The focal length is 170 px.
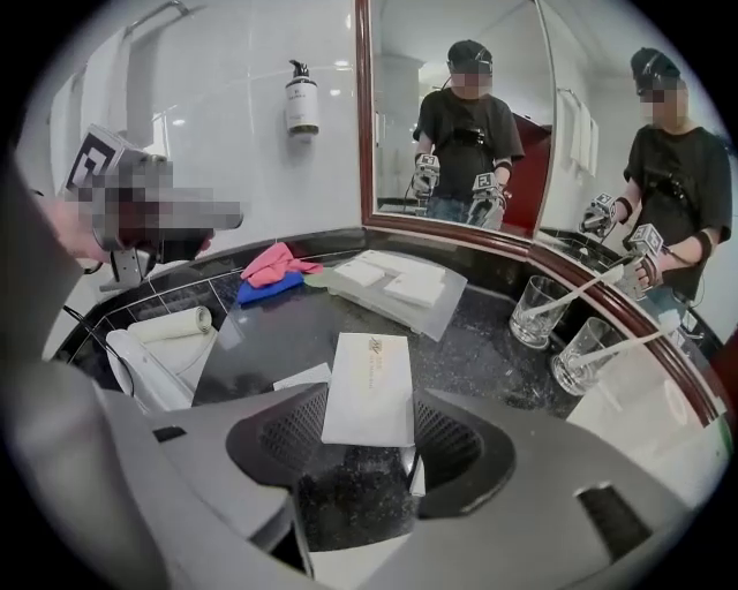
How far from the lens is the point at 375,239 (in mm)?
449

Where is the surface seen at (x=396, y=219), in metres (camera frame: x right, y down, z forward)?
(0.059, -0.185, 0.388)

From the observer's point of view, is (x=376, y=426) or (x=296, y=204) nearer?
(x=376, y=426)

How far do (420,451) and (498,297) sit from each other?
1.199ft

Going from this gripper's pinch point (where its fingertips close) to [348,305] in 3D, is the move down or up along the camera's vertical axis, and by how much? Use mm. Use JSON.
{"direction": "up", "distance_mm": 37}

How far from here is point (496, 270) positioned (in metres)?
0.32

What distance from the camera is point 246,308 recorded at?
0.33 m

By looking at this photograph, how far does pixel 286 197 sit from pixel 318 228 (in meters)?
0.11

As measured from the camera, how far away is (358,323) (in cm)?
29.2

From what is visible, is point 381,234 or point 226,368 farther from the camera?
point 381,234

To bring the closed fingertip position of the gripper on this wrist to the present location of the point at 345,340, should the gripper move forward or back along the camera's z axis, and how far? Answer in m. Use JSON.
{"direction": "forward", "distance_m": 0.022}

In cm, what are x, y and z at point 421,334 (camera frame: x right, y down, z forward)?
(8.0, 5.9, 26.6)

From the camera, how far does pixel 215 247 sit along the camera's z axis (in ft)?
1.19

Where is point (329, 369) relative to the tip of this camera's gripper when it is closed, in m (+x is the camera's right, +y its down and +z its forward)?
(-0.045, 0.037, 0.100)

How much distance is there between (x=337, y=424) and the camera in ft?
0.32

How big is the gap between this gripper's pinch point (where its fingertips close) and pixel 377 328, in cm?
17.4

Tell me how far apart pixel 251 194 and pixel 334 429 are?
0.47 meters

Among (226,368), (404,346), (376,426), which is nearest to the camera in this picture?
(376,426)

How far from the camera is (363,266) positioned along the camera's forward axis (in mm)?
352

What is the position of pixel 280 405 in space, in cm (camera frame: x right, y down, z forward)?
(-4.3, 5.2, 7.1)

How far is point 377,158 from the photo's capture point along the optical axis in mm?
334

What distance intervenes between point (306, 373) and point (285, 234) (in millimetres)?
359

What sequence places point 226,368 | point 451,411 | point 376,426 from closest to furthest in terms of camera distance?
point 451,411 → point 376,426 → point 226,368

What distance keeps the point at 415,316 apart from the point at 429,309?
2.8 cm

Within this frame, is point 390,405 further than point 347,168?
No

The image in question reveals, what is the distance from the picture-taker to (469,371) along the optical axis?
0.21 metres

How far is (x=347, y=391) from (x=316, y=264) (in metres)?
0.38
